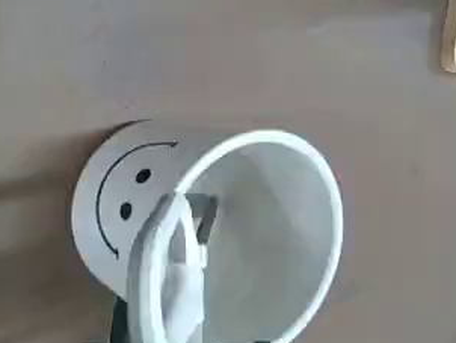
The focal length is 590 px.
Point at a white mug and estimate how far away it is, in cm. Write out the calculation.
Pixel: (275, 241)
Edges: (111, 136), (319, 306)
Size in pixels = √((319 - 111)² + (306 - 136)²) = 269 px
Actual size ≈ 11.9 cm
Depth = focal length × actual size / size in pixels = 590 × 11.9 / 269 = 26.1 cm
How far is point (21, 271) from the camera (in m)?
0.263
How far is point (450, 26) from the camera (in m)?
0.403
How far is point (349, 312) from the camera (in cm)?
40.3
